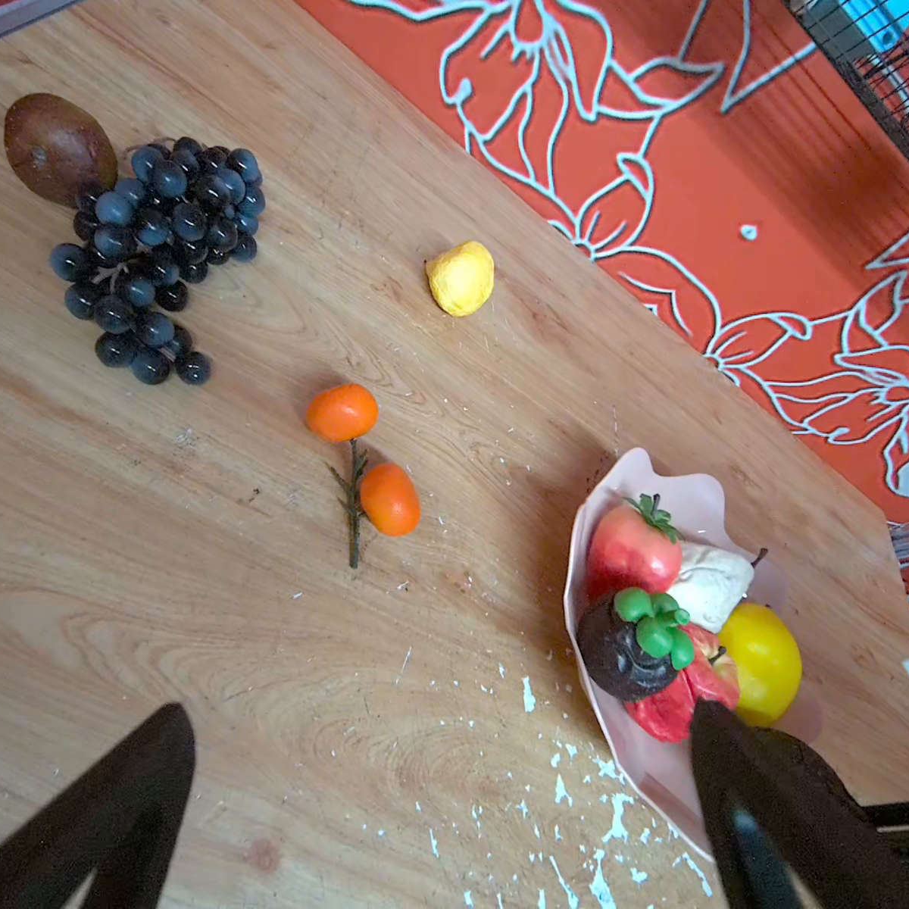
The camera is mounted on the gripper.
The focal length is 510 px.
**Question:** Suppose the gripper picks items starting from the bottom of the frame and working up. Which of the small yellow fruit located at x=460, y=273 or the red fruit located at x=636, y=557 does it pick second? Format: JSON
**Answer:** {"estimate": "the small yellow fruit"}

**Question:** If the picture were flipped upside down, would the small yellow fruit located at x=460, y=273 be below the lemon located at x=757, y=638? Format: JSON
**Answer:** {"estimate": "yes"}

**Question:** If I'm facing the camera, should I look to my left or right of the red fruit located at x=636, y=557 to find the small yellow fruit located at x=460, y=273? Format: JSON
**Answer:** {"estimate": "right"}

**Question:** If the wrist camera were remounted upside down, on which side of the gripper would the lemon show up in its photos, right or left? Format: JSON
**Answer:** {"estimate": "left"}

**Question:** In standard pixel coordinates, does the red fruit located at x=636, y=557 have a smaller x-coordinate than the small yellow fruit located at x=460, y=273? Format: JSON
**Answer:** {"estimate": "no"}

**Question:** A hand reaching in from which edge of the photo is less likely to knock the lemon, left or right? Format: JSON
**Answer:** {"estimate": "left"}

